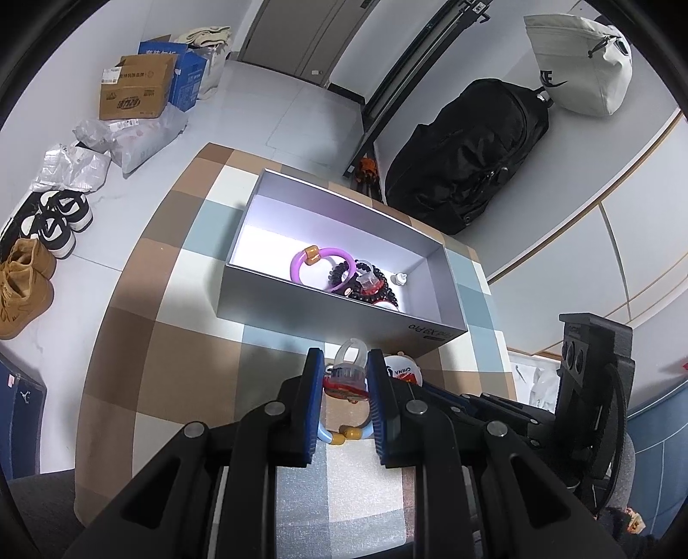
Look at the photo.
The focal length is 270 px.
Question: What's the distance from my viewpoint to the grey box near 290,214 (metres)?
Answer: 0.21 metres

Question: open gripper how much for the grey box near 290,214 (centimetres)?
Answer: 11 centimetres

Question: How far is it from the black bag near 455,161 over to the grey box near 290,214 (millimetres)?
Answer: 400 millimetres

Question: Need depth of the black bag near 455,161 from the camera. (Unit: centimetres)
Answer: 44 centimetres

